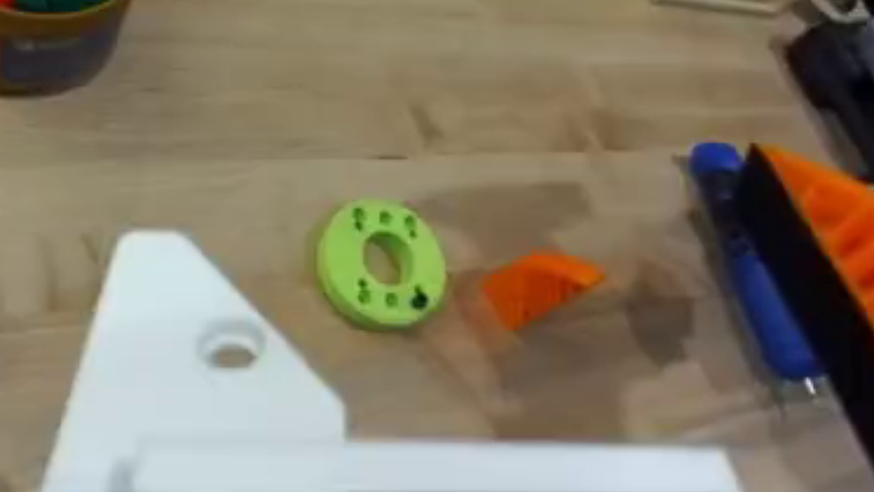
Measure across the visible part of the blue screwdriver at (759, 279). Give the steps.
Physical span ≈ 20.2 cm
Opposite edges: (707, 144), (798, 380)
Apparent span = √((798 − 707)² + (380 − 144)²) = 253 px
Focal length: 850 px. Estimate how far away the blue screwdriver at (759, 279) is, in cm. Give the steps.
Depth = focal length × physical span / apparent span = 850 × 20.2 / 253 = 67.9 cm
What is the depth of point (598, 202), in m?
0.696
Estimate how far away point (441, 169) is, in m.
0.645
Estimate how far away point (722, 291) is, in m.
0.703
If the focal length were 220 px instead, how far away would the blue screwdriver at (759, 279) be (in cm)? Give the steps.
Depth = focal length × physical span / apparent span = 220 × 20.2 / 253 = 17.6 cm
